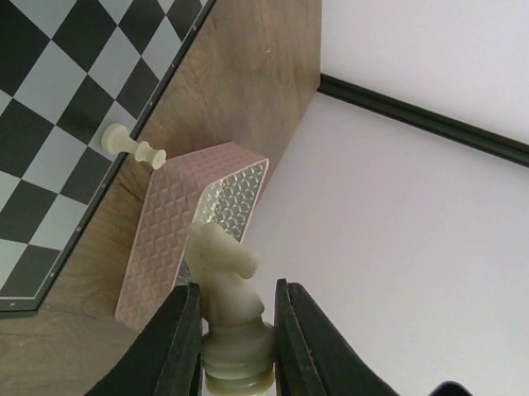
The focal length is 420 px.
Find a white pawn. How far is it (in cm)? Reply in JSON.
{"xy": [117, 140], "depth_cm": 25.3}
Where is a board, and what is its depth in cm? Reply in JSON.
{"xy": [48, 14], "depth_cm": 18.3}
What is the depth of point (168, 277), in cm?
36.6
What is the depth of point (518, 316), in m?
0.658
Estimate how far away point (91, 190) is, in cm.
26.3
